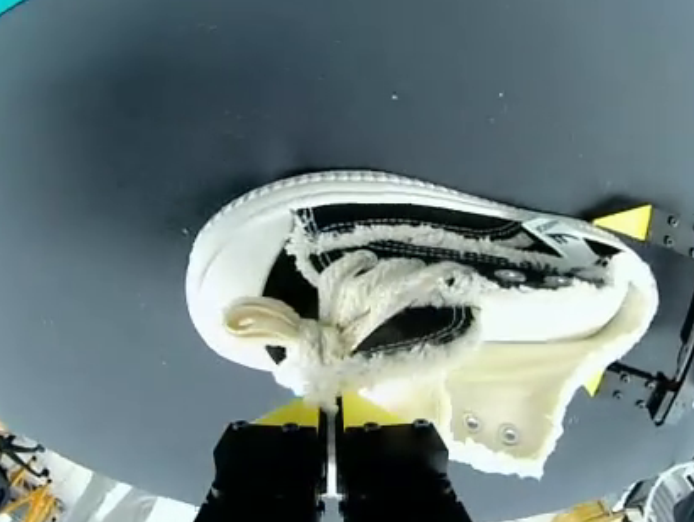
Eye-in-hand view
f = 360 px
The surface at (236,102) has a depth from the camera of 17.0 cm.
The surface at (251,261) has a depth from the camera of 14.7 cm.
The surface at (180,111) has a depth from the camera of 17.1 cm.
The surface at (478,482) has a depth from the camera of 25.2 cm.
